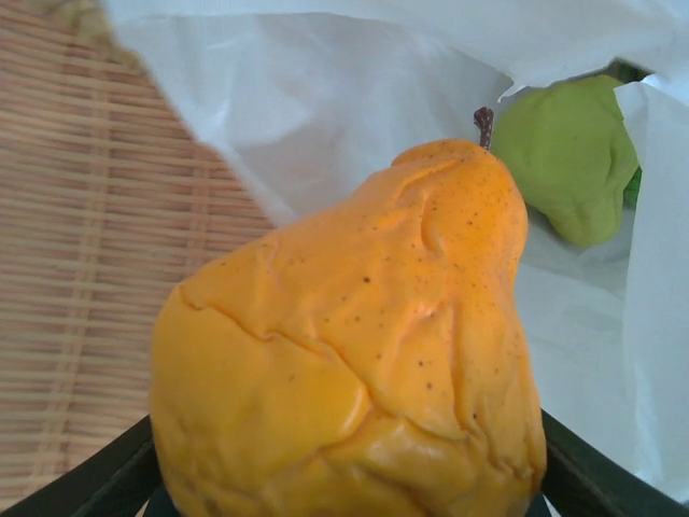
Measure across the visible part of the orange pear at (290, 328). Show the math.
Physical span ≈ 6.4 cm
Opposite edges: (155, 328), (521, 328)
Apparent span = 521 - 155 = 366 px
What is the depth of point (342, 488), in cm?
5.7
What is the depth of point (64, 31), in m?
0.14
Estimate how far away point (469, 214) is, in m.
0.08
